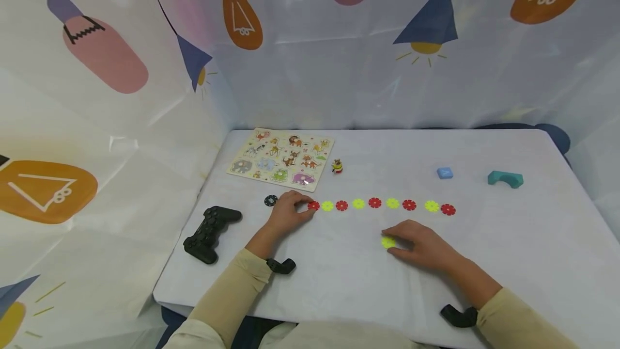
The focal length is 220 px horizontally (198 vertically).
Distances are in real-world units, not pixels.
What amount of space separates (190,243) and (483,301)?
1.997 feet

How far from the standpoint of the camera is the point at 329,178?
0.642 meters

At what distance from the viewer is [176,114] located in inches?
19.69

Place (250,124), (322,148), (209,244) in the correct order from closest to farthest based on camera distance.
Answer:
1. (209,244)
2. (322,148)
3. (250,124)

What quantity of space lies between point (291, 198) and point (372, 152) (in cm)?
30.1

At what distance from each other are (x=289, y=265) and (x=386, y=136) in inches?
20.21

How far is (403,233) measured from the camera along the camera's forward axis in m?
0.460

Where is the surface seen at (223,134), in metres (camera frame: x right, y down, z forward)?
(-0.300, -0.159, 0.765)

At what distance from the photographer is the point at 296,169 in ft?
2.194

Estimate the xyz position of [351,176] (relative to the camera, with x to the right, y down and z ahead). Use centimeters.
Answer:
(11.9, 0.3, 63.5)

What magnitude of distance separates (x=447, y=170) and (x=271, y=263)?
1.692 ft

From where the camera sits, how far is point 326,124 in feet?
2.459

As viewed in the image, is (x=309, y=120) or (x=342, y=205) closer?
(x=342, y=205)

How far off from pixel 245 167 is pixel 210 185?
4.70 inches

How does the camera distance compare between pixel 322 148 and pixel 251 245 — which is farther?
pixel 322 148

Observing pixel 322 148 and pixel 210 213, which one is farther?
pixel 322 148

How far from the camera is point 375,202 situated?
1.904 ft

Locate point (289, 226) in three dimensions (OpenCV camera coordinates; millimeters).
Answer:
(-49, 138, 536)

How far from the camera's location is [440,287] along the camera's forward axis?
0.452 m

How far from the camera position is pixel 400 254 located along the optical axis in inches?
18.89

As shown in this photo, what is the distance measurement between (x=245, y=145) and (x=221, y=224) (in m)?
0.318

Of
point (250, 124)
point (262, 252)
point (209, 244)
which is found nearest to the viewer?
point (262, 252)

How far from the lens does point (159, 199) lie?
500mm
